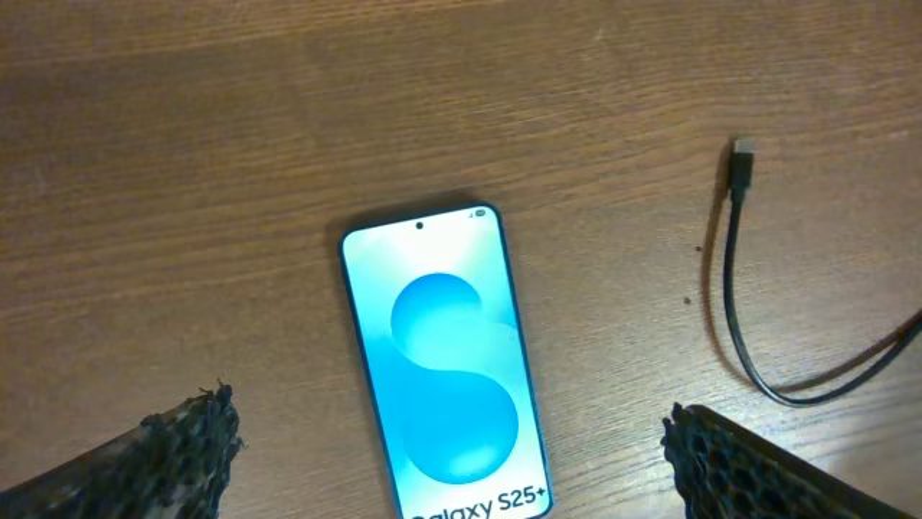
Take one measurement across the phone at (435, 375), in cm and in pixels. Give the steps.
Actual size ≈ 7.6 cm
Endpoints: (371, 388), (526, 357)
Size in the image = sqrt((526 - 371)^2 + (388 - 357)^2) = 158 px
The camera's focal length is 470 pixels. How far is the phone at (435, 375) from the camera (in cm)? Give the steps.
Distance from the camera = focal length * actual size / size in the image = 470 * 7.6 / 158 = 22.6 cm
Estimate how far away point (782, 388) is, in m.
0.259
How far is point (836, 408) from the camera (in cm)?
26.5
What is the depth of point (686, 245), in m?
0.246
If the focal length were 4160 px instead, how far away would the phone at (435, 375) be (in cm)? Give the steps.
Distance from the camera = focal length * actual size / size in the image = 4160 * 7.6 / 158 = 200.1 cm
